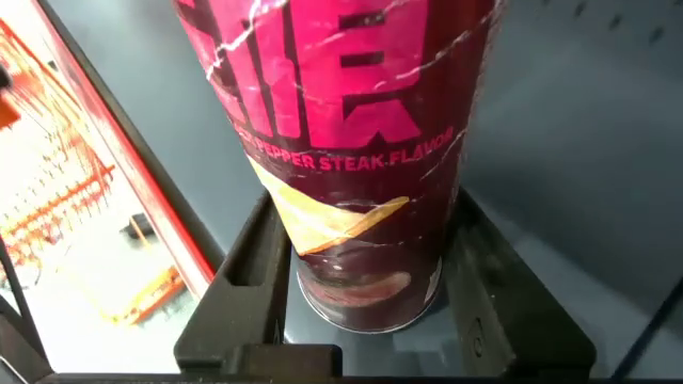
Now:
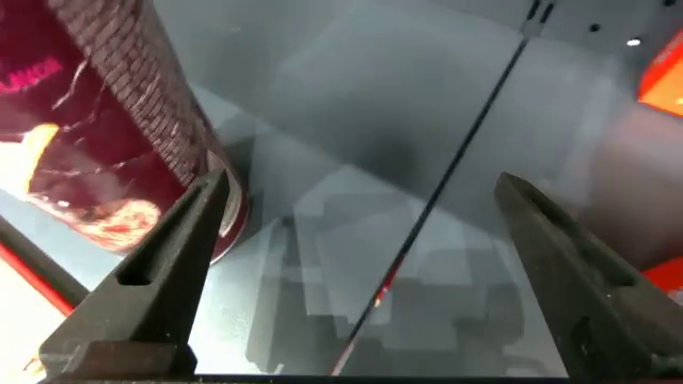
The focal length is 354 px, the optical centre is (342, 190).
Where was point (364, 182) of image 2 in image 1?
[570, 275]
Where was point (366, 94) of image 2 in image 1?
[574, 169]
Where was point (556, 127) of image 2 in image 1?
out of view
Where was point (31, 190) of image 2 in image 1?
[318, 252]
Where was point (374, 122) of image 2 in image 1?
[583, 204]
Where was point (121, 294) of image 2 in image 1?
on the gripper
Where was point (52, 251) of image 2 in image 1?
hidden
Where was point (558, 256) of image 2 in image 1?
on the gripper
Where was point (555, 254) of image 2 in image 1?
on the gripper
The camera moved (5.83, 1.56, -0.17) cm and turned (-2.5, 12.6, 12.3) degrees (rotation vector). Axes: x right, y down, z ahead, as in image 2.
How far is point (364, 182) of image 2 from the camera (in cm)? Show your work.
Match in image 1: (570, 275)
Lens distortion: small
Without the rotation = (570, 275) rotated by (2.5, -12.6, -12.3) degrees = (481, 214)
Disparity in x = 481 - 364 = 117 px
Pixels from centre = 481 - 342 = 139 px
Depth = (focal length × move right - pixels from centre × move ahead) / disparity = (354 × 5.83 - 139 × (-0.17)) / 117 = (2063.82 - (-23.63)) / 117 = 2087.45 / 117 = 17.8 cm
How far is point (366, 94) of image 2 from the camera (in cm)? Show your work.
Match in image 1: (574, 169)
Lens distortion: small
Without the rotation = (574, 169) rotated by (2.5, -12.6, -12.3) degrees = (467, 120)
Disparity in x = 467 - 366 = 101 px
Pixels from centre = 467 - 342 = 125 px
Depth = (focal length × move right - pixels from centre × move ahead) / disparity = (354 × 5.83 - 125 × (-0.17)) / 101 = (2063.82 - (-21.25)) / 101 = 2085.07 / 101 = 20.6 cm
